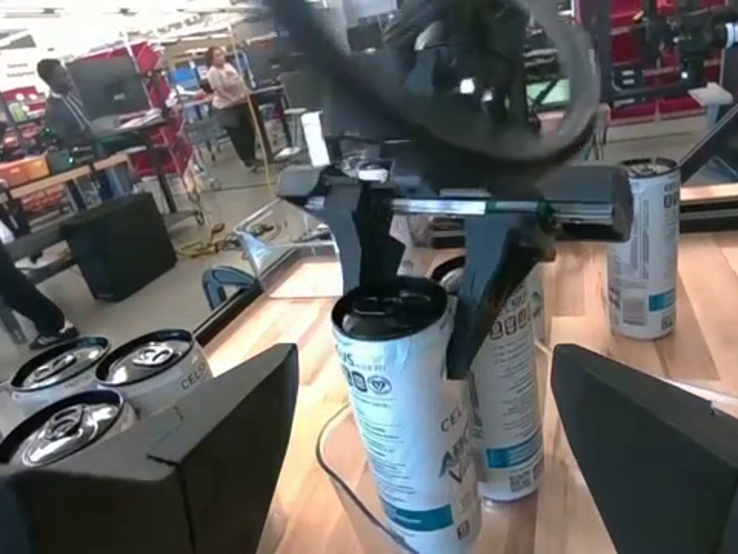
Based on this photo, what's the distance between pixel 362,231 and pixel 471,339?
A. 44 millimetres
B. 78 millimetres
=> B.
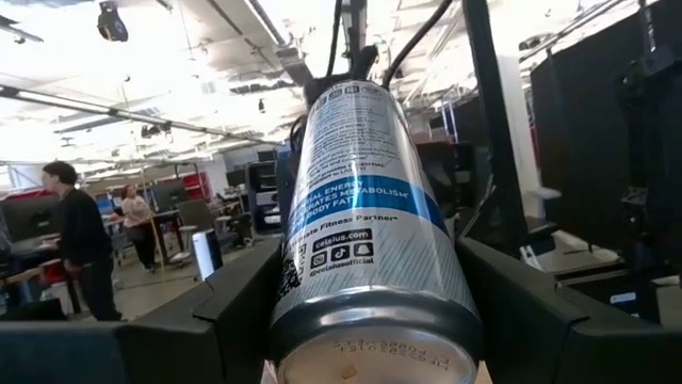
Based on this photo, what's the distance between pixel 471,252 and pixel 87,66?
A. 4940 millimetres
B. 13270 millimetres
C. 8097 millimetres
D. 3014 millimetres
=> A.
